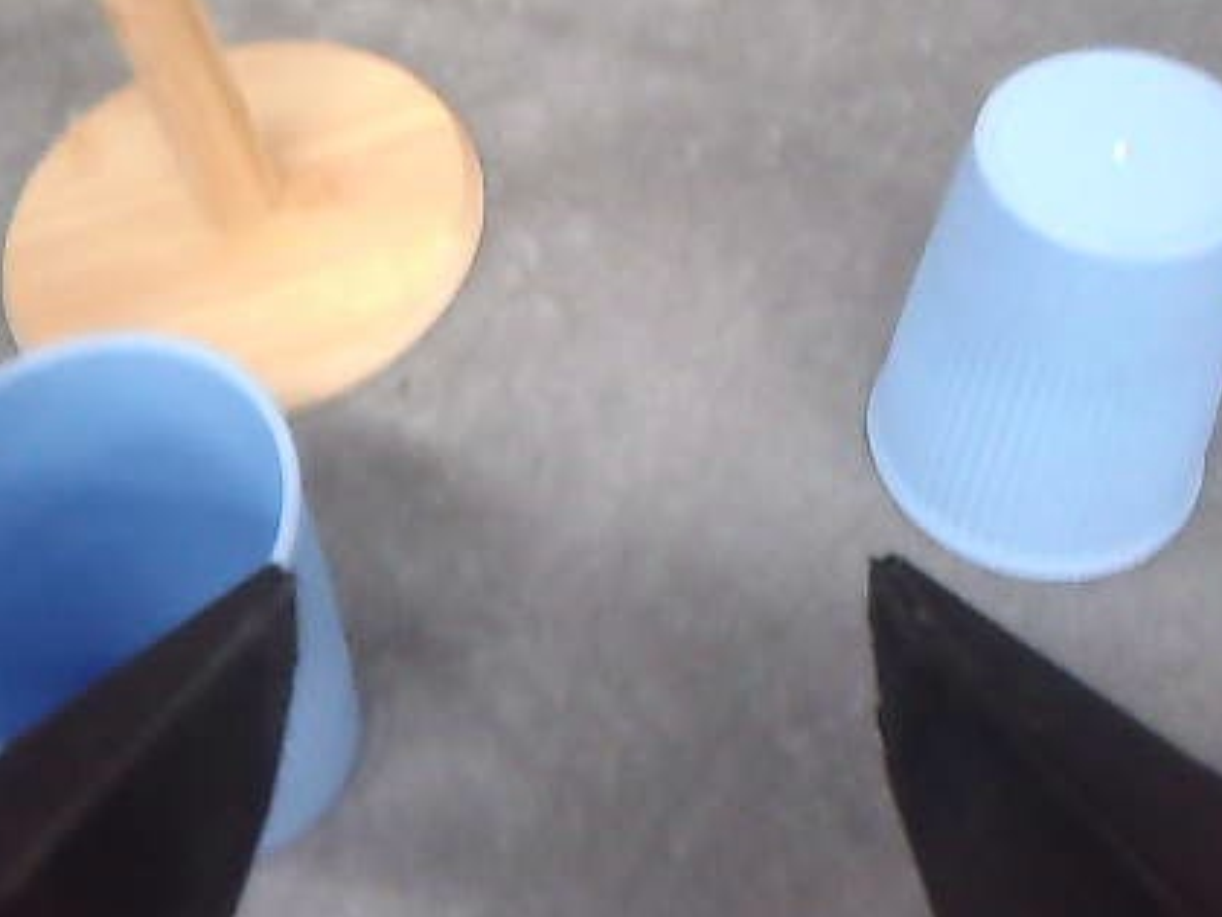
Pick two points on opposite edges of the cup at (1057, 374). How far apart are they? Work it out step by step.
True size: about 12.9 cm
Opposite edges: (993, 568), (1163, 58)
Size in pixels = sqrt((1163 - 993)^2 + (568 - 58)^2) = 538 px
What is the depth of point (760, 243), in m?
0.398
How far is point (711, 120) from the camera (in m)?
0.431
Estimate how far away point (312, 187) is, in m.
0.407
